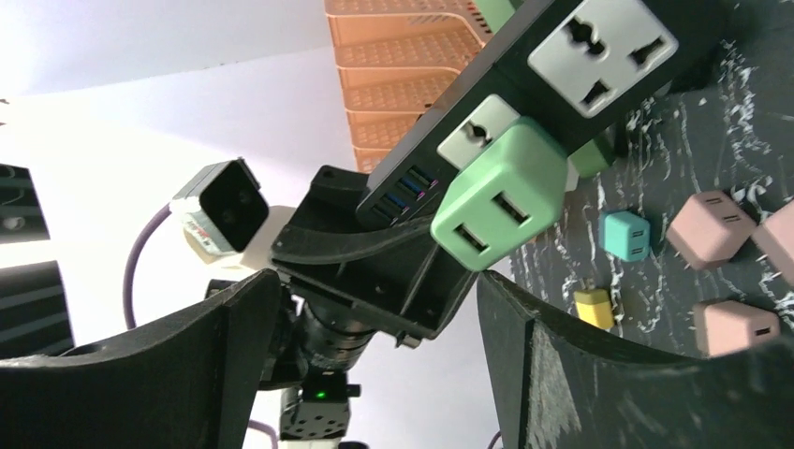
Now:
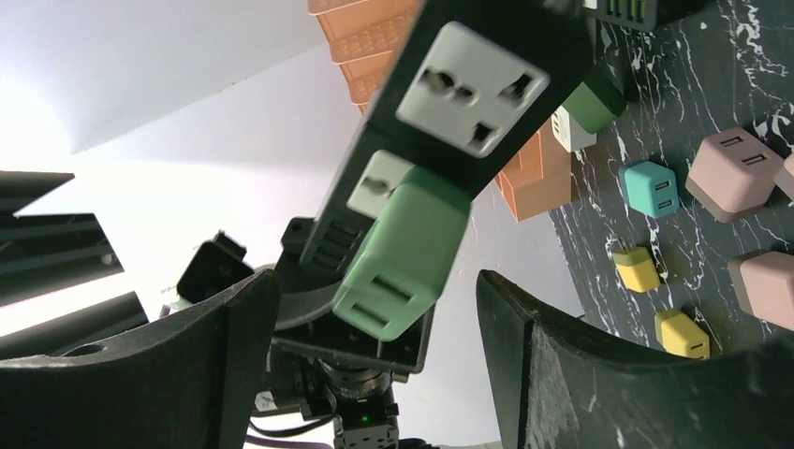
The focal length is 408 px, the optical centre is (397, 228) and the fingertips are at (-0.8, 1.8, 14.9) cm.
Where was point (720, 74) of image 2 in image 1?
[710, 144]
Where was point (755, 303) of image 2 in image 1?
[712, 343]
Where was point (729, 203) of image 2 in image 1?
[706, 252]
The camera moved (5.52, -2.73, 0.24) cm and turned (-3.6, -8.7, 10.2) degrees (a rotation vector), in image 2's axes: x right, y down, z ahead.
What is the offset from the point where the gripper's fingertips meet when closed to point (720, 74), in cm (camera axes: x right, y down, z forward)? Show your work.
Match in image 1: (710, 144)
Lens distortion: small
Without the rotation = (710, 144) rotated by (3.6, 8.7, -10.2) degrees = (804, 33)
Parallax in x = 804 − 720 = 84 px
Pixels from centre = 804 − 397 = 407 px
Depth = (focal length × move right − pixels from centre × move ahead) / parallax = (408 × 5.52 − 407 × 0.24) / 84 = (2252.16 − 97.68) / 84 = 2154.48 / 84 = 25.6 cm
Right of the camera ≈ 20.6 cm
Down from the camera ≈ -9.9 cm
From the fingertips = (right, down, depth) − fingertips = (20.6, -9.9, 25.6) − (-0.8, 1.8, 14.9) = (21.4, -11.7, 10.7) cm
If I closed now, would that point be between the fingertips? no
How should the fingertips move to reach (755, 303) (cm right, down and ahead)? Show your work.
Match in image 1: (712, 343)
Lens distortion: small
Without the rotation = (712, 343) rotated by (3.6, 8.7, -10.2) degrees = (836, 260)
Parallax in x = 836 − 755 = 81 px
Pixels from centre = 836 − 397 = 439 px
Depth = (focal length × move right − pixels from centre × move ahead) / parallax = (408 × 5.52 − 439 × 0.24) / 81 = (2252.16 − 105.36) / 81 = 2146.8 / 81 = 26.5 cm
Right of the camera ≈ 23.6 cm
Down from the camera ≈ 4.9 cm
From the fingertips = (right, down, depth) − fingertips = (23.6, 4.9, 26.5) − (-0.8, 1.8, 14.9) = (24.4, 3.1, 11.6) cm
If I closed now, would that point be between the fingertips? no
